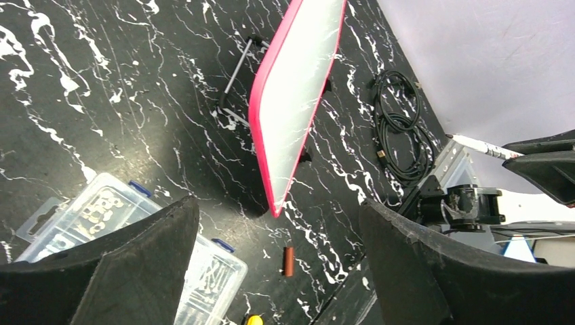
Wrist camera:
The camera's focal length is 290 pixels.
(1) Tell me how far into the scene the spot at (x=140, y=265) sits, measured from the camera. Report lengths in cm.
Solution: 8.8 cm.
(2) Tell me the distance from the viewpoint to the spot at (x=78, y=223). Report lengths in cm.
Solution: 27.7 cm.
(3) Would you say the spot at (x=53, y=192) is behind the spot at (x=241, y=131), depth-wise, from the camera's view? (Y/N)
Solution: N.
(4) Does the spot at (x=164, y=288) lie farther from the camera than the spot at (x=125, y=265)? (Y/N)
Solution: Y.
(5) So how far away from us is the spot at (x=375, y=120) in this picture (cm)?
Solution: 61.2 cm.
